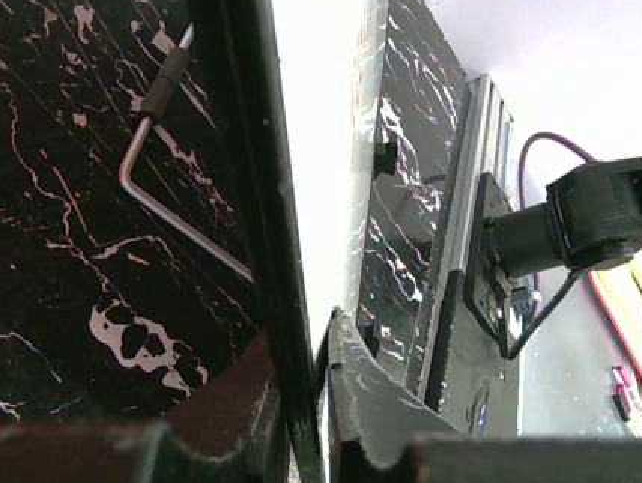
distance from the bent metal hex key @ (155,166) to the spot at pixel (615,115)? I need it in centimeters. Leave out the unit. Answer: 69.7
Find the distance between the bent metal hex key @ (155,166) and the camera. I need it in centimeters. Leave out the unit. Answer: 28.3
how far apart the spot at pixel (118,367) and the spot at pixel (133,292)
I need it in centimeters. Leave out the unit. Answer: 3.4
Of the spot at pixel (615,115) and the spot at pixel (176,35), which lies nearer to the camera? Answer: spot at pixel (176,35)
